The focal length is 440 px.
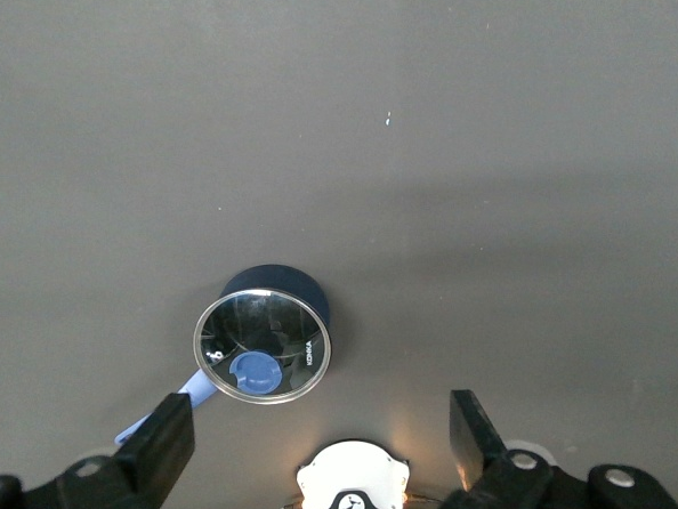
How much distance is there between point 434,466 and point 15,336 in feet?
2.25

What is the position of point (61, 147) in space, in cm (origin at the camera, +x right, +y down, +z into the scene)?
(-34.3, -13.2, 55.0)

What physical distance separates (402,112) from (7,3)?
0.45 meters

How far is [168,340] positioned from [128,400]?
13.7 centimetres

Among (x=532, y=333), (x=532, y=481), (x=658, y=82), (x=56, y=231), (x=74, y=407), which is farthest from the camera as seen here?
(x=74, y=407)

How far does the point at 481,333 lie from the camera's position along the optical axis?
25.29 inches

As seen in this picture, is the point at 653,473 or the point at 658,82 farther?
the point at 653,473

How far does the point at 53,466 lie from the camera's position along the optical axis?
0.76 meters

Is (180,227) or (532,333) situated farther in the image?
(532,333)

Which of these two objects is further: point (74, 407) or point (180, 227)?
point (74, 407)

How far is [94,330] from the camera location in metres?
0.65

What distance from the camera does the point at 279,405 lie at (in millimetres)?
698

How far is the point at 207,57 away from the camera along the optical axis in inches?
19.96

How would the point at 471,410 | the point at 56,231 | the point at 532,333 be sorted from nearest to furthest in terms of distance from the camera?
1. the point at 471,410
2. the point at 56,231
3. the point at 532,333

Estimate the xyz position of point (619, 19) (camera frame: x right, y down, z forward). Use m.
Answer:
(0.314, -0.263, 0.482)

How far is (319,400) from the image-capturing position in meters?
0.69

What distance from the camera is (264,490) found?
2.526ft

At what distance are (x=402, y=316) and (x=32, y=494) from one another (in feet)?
1.81

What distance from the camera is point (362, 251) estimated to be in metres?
0.60

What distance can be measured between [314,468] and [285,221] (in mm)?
414

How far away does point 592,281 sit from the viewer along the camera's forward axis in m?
0.61

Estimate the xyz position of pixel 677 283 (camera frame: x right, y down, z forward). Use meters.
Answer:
(0.478, 0.041, 0.606)

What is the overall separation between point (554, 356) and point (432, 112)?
1.344 ft
